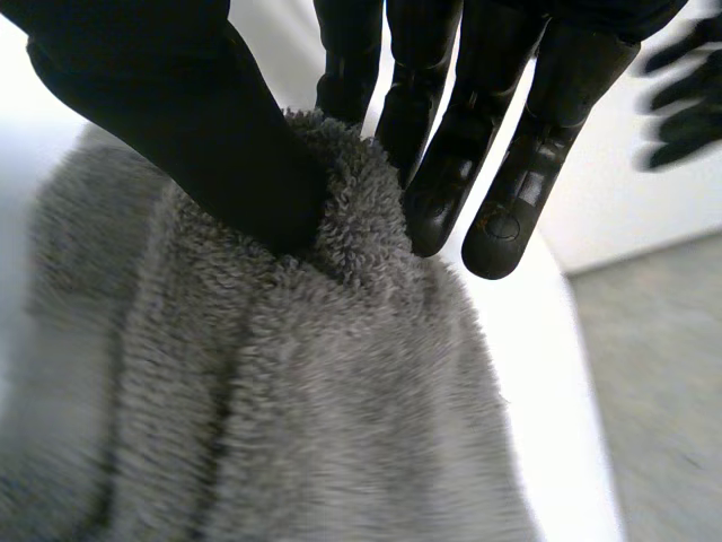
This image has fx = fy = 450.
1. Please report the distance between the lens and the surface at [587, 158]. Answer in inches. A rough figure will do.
26 in
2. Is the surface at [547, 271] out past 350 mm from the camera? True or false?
true
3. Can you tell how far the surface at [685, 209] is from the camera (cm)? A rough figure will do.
71 cm
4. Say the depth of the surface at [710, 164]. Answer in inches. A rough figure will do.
25 in
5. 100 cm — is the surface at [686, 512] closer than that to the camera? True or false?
true
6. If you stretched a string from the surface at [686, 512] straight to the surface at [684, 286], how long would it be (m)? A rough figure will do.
0.35 m
